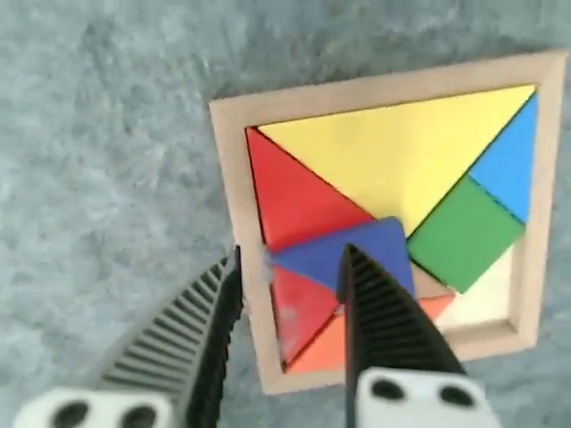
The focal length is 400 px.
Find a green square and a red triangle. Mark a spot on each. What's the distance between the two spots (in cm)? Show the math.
Green square: pixel (468, 231), depth ≈ 16.0 cm
Red triangle: pixel (302, 209), depth ≈ 15.1 cm
Gap in the image plane ≈ 6.7 cm
Depth gap = 16.0 - 15.1 = 0.9 cm
Straight-line distance = √(gap in the image plane² + depth gap²) = √(6.7² + 0.9²) = 6.8 cm
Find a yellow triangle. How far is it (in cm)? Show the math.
Pixel: (393, 158)
Edge pixels: (396, 105), (414, 227)
Size in the image = √((414 - 396)² + (227 - 105)²) = 123 px
Physical size ≈ 4.7 cm
Depth = focal length × physical size / size in the image = 400 × 4.7 / 123 = 15.3 cm
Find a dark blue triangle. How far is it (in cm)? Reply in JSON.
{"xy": [314, 259], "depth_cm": 15.6}
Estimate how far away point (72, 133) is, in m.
0.141
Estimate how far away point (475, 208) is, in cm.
15.7
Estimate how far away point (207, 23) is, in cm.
13.1
